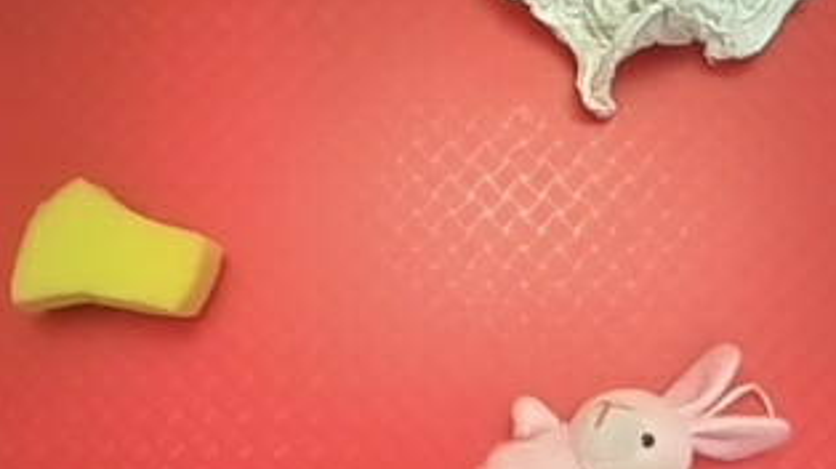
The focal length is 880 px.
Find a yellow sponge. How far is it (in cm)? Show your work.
Position in the image: (118, 251)
Edges: (18, 243), (221, 254)
Span in the image = √((221 − 18)² + (254 − 243)²) = 203 px
Physical span ≈ 6.0 cm
Distance from the camera = focal length × physical span / span in the image = 880 × 6.0 / 203 = 26.0 cm
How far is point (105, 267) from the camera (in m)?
0.26
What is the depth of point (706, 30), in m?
0.28
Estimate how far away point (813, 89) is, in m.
0.29
